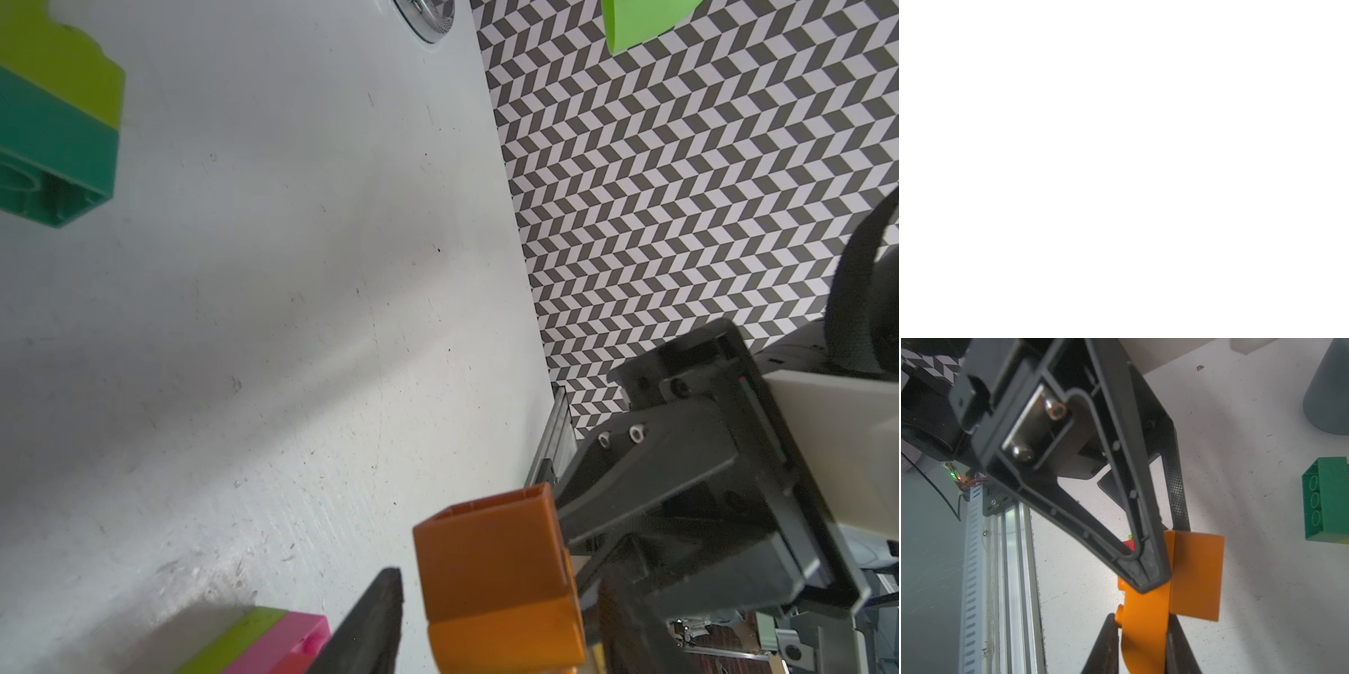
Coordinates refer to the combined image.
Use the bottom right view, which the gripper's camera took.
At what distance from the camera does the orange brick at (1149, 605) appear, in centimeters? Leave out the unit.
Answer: 7.5
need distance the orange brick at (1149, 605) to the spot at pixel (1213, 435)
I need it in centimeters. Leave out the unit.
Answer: 22.2
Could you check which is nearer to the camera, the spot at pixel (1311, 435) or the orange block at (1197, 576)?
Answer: orange block at (1197, 576)
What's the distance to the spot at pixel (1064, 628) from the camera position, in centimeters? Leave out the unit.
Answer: 22.0
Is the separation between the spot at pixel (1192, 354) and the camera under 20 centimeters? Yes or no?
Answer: No.
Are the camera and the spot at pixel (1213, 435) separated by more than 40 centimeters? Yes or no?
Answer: No.
